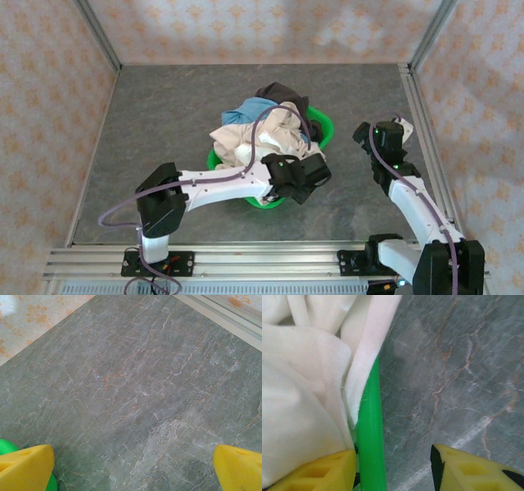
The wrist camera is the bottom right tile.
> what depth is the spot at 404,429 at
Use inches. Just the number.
7.5
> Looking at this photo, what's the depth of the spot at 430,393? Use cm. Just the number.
18.8
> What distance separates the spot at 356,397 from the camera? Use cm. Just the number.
9.4
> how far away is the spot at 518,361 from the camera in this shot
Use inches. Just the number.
7.0
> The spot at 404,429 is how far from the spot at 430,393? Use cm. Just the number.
5.3
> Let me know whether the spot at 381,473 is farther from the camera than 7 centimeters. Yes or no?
yes
